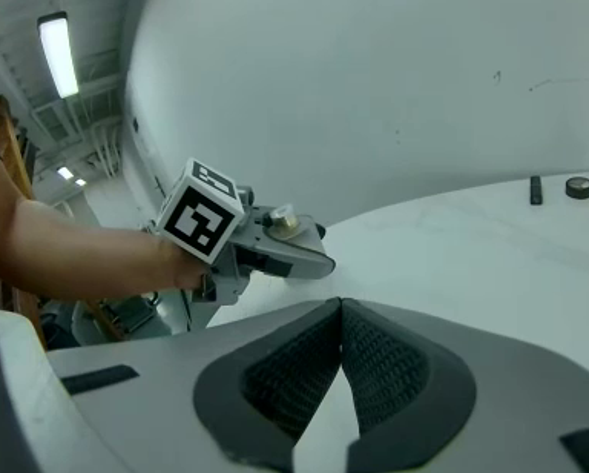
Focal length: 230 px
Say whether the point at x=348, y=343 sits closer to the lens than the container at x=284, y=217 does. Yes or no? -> yes
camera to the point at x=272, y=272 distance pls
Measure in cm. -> ~26.6 cm
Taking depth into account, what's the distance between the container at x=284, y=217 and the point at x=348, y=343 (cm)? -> ~19.7 cm
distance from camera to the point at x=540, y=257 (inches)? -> ~7.7 in
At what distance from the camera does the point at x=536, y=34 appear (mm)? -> ~158 mm
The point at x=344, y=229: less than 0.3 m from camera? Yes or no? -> no
